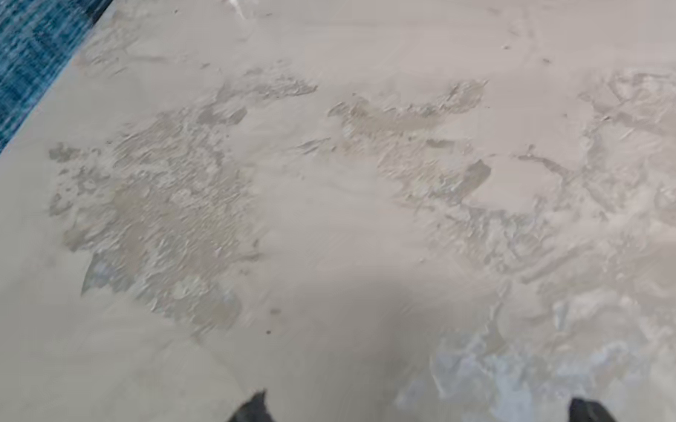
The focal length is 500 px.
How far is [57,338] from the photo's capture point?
219 millimetres

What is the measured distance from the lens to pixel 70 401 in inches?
7.99

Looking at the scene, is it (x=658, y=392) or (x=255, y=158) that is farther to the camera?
(x=255, y=158)

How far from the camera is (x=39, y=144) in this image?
0.284m

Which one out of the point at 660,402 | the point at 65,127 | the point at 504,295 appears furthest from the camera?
the point at 65,127

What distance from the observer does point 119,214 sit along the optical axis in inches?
9.58

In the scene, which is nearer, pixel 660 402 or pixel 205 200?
pixel 660 402

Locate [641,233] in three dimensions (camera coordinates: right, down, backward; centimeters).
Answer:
(10.9, 0.8, -16.4)

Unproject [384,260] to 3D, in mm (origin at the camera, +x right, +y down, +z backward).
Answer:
(19, 17, -191)

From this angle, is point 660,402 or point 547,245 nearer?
point 660,402

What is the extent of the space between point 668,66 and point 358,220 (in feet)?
0.494

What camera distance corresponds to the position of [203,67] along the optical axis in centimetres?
28.3

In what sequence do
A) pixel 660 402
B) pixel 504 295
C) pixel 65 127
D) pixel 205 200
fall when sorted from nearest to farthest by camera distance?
pixel 660 402 → pixel 504 295 → pixel 205 200 → pixel 65 127

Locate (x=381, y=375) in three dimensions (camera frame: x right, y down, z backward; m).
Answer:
(0.016, 0.050, -0.171)

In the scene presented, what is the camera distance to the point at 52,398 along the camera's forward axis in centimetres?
20.6

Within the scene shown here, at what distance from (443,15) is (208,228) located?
0.151 m

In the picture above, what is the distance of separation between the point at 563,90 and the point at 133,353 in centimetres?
19.7

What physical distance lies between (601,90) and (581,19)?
46mm

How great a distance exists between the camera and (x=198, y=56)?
28.8cm

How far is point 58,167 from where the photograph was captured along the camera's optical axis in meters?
0.272

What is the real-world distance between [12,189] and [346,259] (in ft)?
0.574

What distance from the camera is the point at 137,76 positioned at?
294mm

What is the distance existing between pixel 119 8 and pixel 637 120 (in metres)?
0.312
